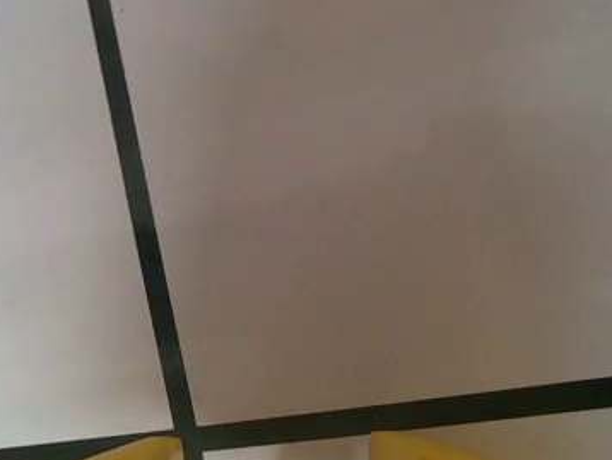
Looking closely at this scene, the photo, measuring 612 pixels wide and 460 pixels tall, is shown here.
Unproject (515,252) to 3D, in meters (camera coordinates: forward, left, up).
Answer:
(0.092, -0.028, -0.003)

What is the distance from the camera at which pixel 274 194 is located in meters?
0.099

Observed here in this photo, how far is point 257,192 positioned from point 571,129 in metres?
0.044

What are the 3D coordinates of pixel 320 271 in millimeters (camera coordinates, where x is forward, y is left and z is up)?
(98, -2, -6)

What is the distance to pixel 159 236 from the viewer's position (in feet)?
0.341

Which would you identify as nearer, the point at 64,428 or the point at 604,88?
the point at 604,88

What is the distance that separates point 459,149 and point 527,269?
0.018 m

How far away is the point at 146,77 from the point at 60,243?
30 millimetres

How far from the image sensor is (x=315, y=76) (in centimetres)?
9.7

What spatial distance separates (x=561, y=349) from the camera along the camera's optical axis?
92 millimetres

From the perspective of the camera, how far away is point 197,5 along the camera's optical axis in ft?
0.329

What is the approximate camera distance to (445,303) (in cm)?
9.5

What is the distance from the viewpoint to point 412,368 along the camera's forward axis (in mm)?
96

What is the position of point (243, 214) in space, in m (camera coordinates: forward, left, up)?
(0.101, 0.009, 0.002)

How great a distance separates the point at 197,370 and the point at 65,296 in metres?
0.025

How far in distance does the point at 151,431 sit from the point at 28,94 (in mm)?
58

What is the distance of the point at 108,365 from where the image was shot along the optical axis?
0.107 m

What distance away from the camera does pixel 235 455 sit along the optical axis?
103 millimetres

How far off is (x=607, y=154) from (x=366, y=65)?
34 mm

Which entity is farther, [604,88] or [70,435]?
[70,435]
